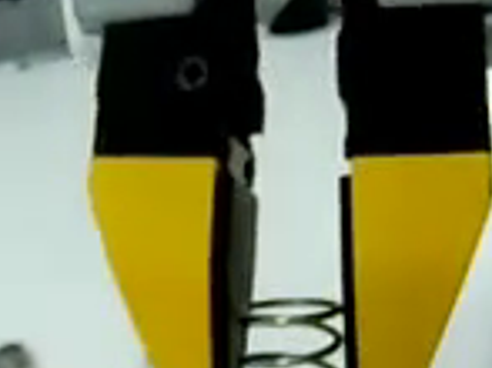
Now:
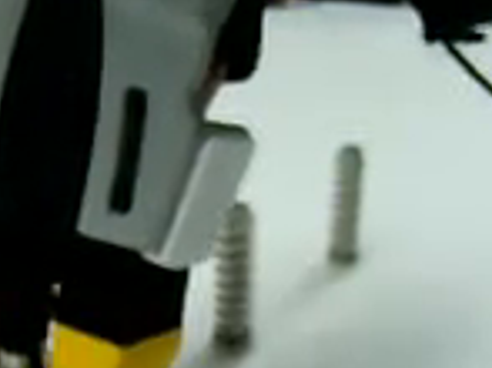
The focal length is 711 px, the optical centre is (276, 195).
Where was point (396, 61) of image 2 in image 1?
hidden
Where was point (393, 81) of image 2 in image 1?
hidden
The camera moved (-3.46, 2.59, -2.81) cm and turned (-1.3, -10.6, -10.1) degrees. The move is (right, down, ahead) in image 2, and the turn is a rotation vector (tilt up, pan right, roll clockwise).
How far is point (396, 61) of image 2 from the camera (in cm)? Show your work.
Match in image 1: hidden, so can't triangulate
Depth ≈ 92.7 cm
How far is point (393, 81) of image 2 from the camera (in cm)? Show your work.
Match in image 1: hidden, so can't triangulate
Depth ≈ 79.2 cm
